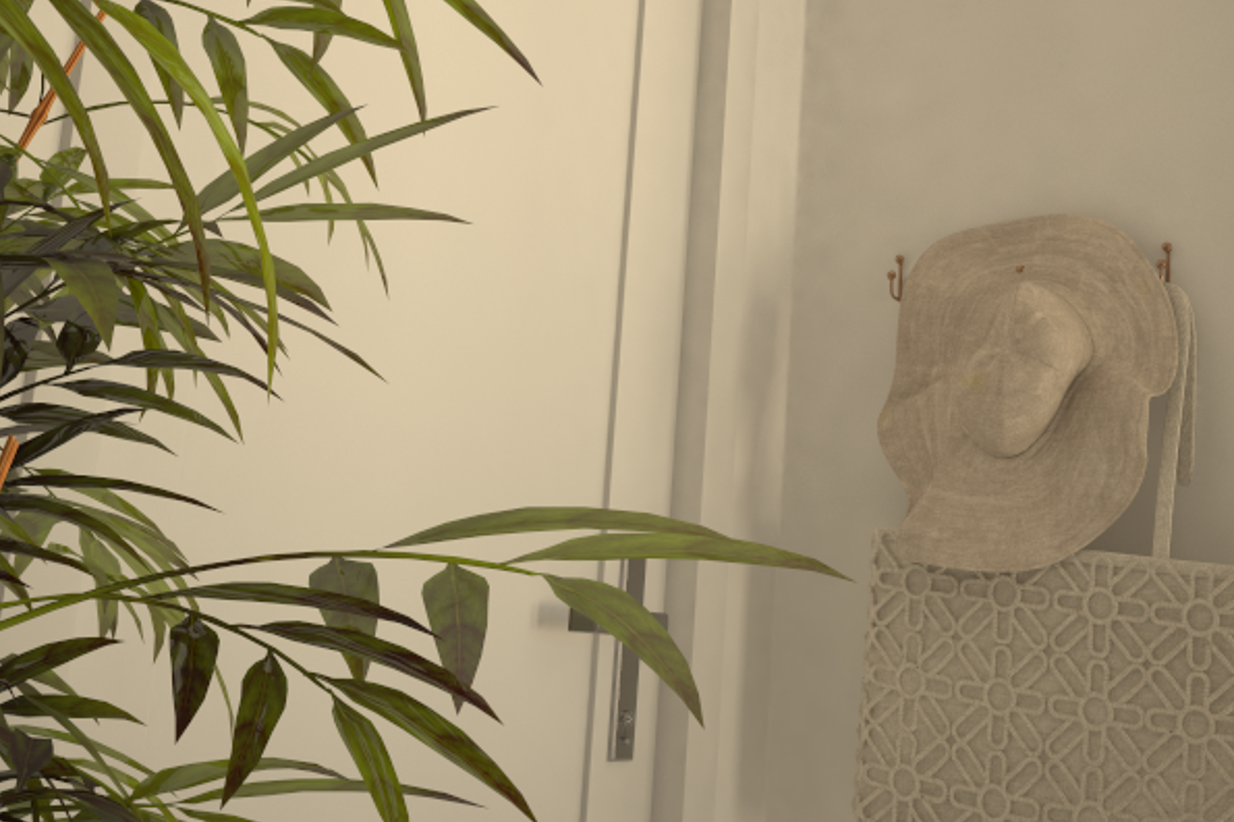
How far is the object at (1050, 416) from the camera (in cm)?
192.9
